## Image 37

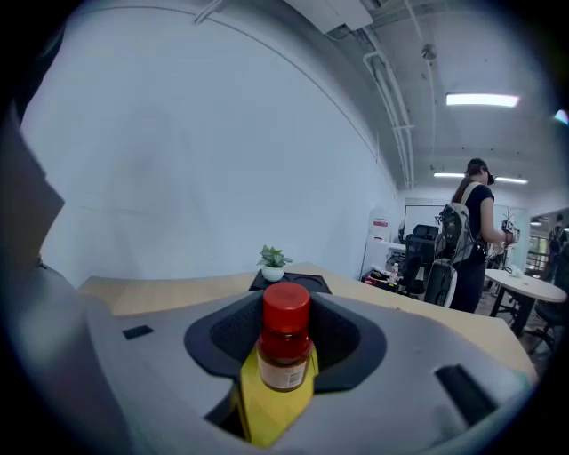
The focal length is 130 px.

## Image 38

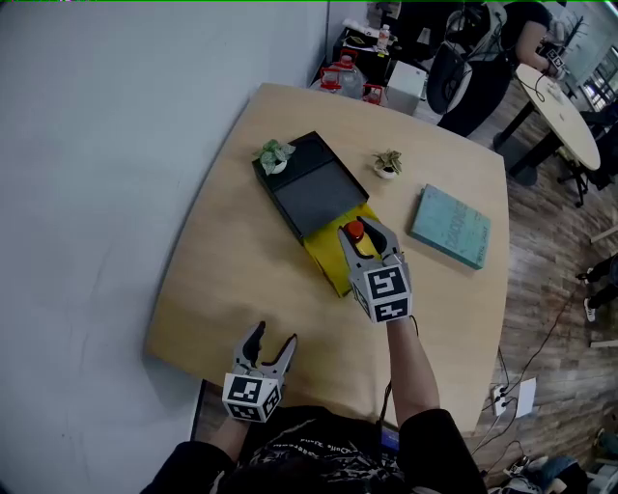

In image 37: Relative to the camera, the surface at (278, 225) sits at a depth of 0.712 metres.
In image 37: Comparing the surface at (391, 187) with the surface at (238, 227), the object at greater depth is the surface at (391, 187).
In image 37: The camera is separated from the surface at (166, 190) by 0.376 metres.
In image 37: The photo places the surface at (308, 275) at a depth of 0.405 metres.
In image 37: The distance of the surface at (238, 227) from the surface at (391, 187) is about 4.063 metres.
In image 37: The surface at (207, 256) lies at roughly 0.489 metres from the camera.
